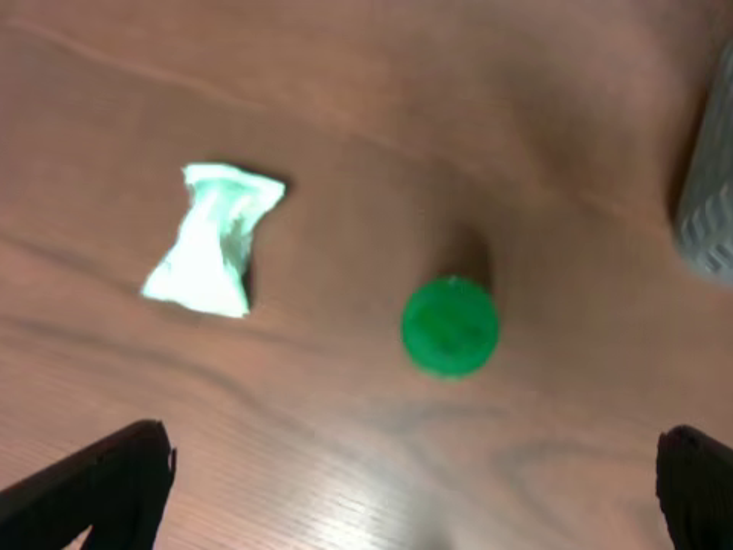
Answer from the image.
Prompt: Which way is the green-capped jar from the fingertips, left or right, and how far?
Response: Something like 2.3 cm to the right.

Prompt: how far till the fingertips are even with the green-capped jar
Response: 20.4 cm forward.

